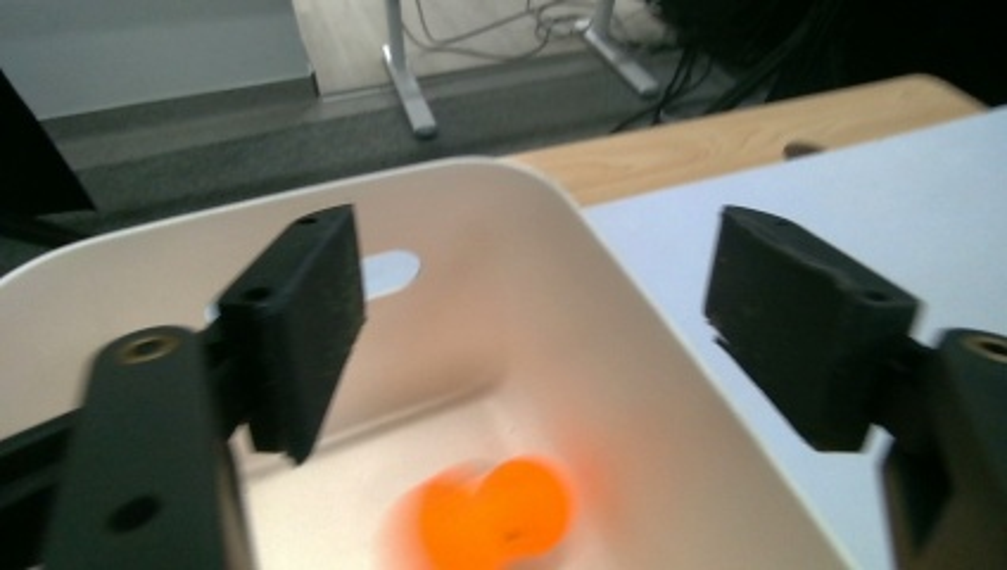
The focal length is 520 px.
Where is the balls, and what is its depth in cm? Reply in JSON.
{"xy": [499, 509], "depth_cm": 23.1}
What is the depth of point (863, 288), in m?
0.076
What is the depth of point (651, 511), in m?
0.182
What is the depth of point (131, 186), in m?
1.393
